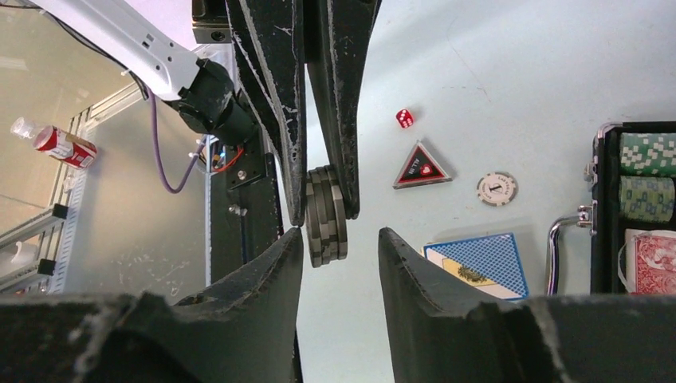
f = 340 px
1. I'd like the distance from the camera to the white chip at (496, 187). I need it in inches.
14.9 inches
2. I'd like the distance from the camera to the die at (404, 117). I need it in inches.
17.6 inches
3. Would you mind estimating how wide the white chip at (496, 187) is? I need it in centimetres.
4.1 centimetres
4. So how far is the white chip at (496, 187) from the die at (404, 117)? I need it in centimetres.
14.5 centimetres
